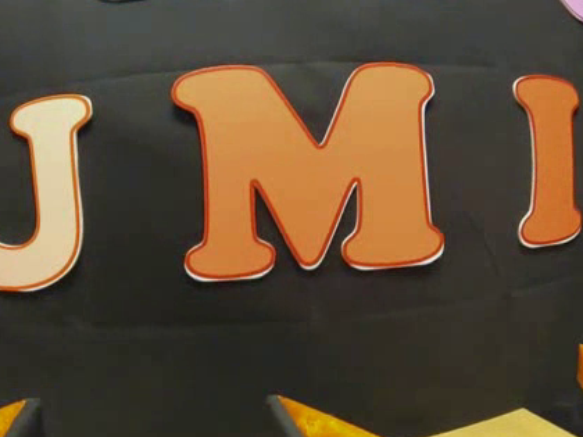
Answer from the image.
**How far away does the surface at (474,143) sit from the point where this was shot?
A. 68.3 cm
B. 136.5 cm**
A. 68.3 cm

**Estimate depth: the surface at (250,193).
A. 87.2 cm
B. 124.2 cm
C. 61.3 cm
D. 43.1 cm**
C. 61.3 cm

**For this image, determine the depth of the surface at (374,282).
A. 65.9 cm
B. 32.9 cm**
A. 65.9 cm

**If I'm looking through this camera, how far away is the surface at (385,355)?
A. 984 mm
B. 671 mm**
B. 671 mm

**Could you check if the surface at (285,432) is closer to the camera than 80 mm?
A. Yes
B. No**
B. No

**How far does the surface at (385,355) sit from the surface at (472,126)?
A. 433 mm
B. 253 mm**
A. 433 mm

